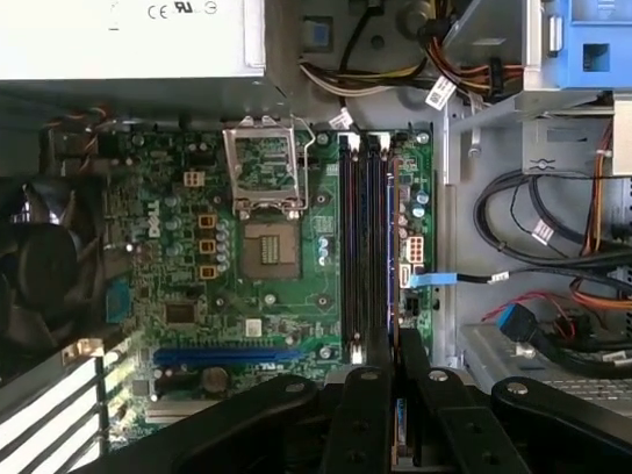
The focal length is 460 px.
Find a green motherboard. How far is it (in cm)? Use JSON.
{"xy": [177, 301], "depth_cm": 33.2}
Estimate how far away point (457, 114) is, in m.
0.333
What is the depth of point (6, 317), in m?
0.202
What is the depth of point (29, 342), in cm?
21.7
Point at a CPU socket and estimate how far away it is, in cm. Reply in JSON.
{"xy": [266, 248], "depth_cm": 33.0}
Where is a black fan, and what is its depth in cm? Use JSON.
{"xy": [42, 266], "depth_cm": 22.8}
